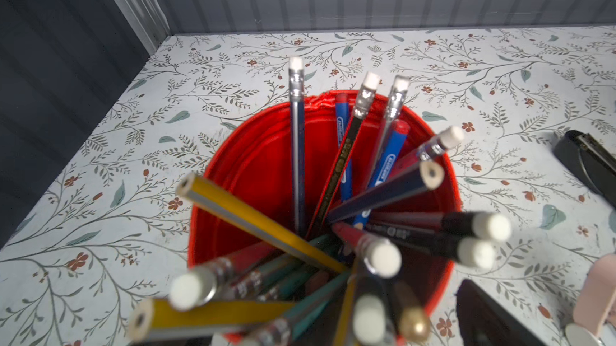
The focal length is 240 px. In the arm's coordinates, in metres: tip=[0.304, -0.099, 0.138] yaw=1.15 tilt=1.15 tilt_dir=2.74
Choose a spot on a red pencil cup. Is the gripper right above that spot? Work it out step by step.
Red pencil cup: pixel (252, 164)
Where the gripper would land: (338, 333)
Offset right in the picture ≈ -0.041 m
Offset up in the picture ≈ 0.056 m
Picture right, in the arm's axes = (cos(yaw), sin(yaw)) = (cos(1.15), sin(1.15)) = (0.408, 0.913)
Picture up, in the arm's axes = (-sin(yaw), cos(yaw)) = (-0.913, 0.408)
Move = offset right * picture right + offset up * picture up = -0.041 * (0.408, 0.913) + 0.056 * (-0.913, 0.408) = (-0.068, -0.015) m
Goal = tip + move = (0.304, -0.099) + (-0.068, -0.015) = (0.236, -0.114) m
Length of the move = sqrt((-0.068)^2 + (-0.015)^2) = 0.070 m
Lined up (within 0.02 m)? 0.070 >= 0.02, so no
